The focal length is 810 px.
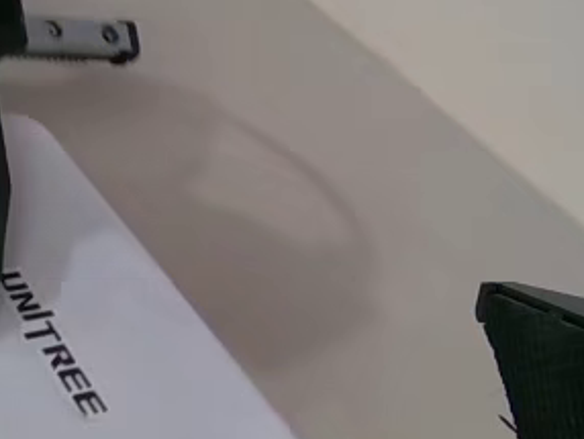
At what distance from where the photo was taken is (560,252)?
33.9cm

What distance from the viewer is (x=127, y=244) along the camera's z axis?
25.4 centimetres

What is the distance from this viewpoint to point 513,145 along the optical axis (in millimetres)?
390

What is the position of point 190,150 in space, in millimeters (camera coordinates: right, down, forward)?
(-40, -27, 317)

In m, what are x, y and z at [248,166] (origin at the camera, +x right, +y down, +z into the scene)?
(-0.018, -0.021, 0.321)

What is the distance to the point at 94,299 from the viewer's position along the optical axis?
238 millimetres

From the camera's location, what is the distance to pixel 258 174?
318mm

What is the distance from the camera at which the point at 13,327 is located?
0.743 ft

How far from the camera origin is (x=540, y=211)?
356 millimetres

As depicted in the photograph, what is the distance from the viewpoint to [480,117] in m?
0.401

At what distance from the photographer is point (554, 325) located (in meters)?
0.092

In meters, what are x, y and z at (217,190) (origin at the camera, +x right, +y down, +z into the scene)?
(-0.028, -0.010, 0.302)
